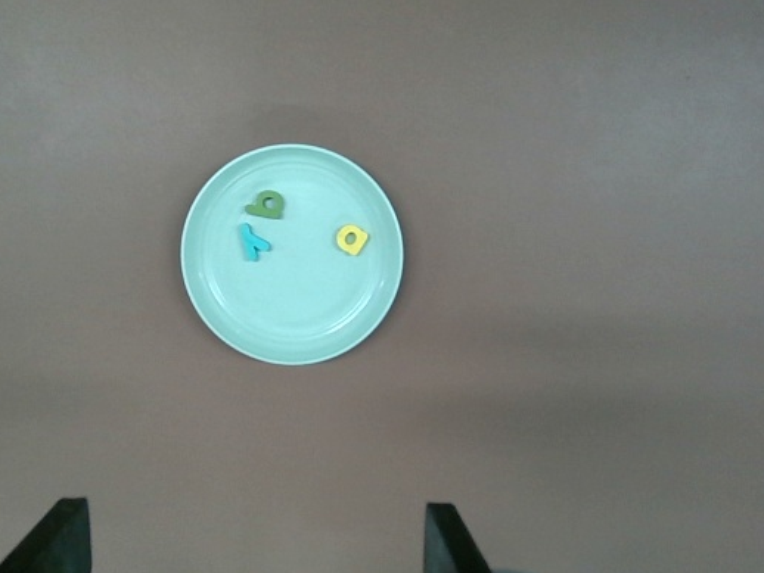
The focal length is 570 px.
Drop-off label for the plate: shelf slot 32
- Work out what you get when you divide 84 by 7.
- 84 divided by 7 is 12.
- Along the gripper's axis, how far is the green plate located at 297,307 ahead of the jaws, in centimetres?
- 38.1 centimeters
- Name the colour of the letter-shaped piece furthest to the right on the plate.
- Yellow
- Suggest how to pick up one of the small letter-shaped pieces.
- Pinch it gently by its edges
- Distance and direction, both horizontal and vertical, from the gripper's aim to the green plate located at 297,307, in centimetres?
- 1.2 centimeters to the right, 1.6 centimeters up
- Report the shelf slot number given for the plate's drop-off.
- The plate's drop-off is shelf slot 32.
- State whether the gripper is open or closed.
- The gripper is open.
